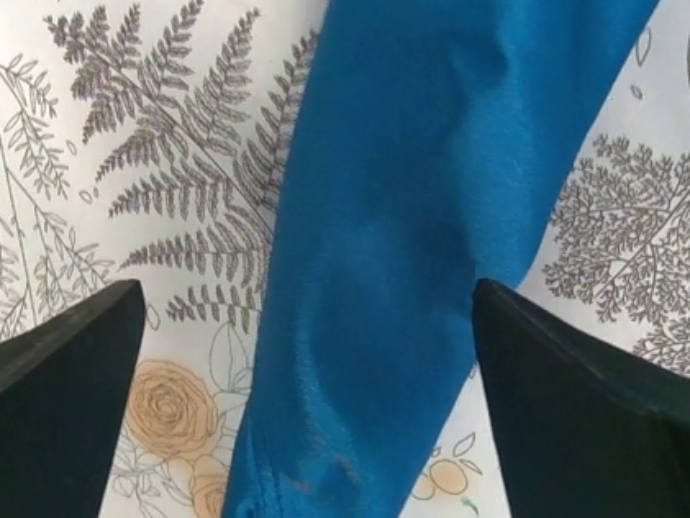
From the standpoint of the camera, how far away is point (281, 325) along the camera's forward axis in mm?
168

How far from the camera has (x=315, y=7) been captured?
174mm

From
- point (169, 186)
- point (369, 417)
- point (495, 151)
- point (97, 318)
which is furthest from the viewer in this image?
point (169, 186)

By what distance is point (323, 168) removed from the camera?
15.4cm

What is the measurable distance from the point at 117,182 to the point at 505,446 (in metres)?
0.144

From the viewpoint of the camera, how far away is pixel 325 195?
154 mm

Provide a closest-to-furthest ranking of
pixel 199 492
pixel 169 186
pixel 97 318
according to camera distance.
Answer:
pixel 97 318, pixel 169 186, pixel 199 492

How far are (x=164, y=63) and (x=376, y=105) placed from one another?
8.0cm

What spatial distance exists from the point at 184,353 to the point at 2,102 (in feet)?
0.343

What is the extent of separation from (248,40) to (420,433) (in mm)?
120

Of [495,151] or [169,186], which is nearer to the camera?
[495,151]

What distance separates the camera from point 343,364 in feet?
0.546

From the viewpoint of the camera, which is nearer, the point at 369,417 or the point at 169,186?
the point at 369,417

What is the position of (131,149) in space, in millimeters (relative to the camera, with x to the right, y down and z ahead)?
(-68, -35, 201)

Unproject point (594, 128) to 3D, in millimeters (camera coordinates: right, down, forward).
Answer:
(65, -34, 169)

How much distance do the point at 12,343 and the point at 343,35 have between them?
3.71 inches

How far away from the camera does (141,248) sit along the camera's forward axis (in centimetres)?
21.1

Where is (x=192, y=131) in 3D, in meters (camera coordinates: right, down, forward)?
(-0.047, -0.039, 0.194)

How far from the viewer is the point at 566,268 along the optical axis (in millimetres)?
182

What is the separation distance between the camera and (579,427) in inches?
3.70

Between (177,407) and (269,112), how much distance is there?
0.110 metres

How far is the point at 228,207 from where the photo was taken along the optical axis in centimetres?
19.9

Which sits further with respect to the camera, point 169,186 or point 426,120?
point 169,186
